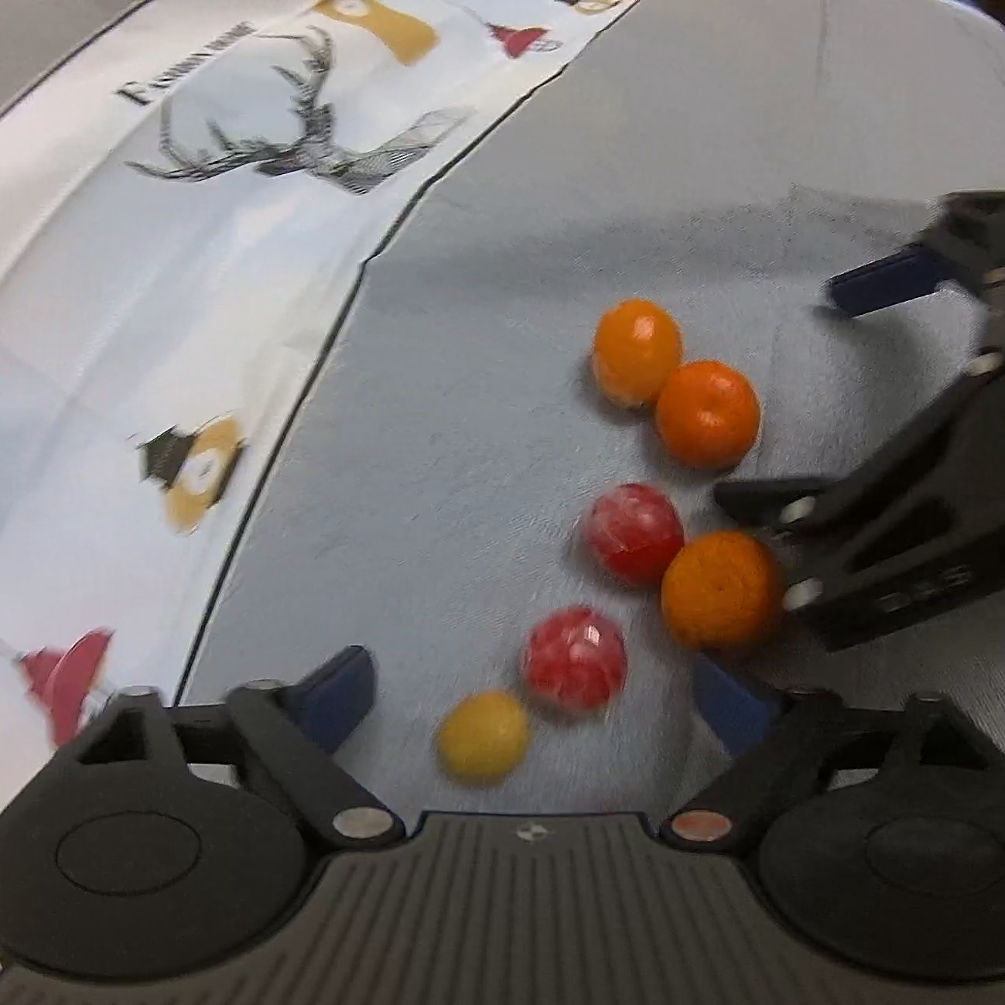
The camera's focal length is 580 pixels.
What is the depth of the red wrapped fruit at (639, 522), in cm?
17.6
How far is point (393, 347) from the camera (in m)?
0.247
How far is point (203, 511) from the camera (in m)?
0.236
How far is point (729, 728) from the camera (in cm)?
11.5
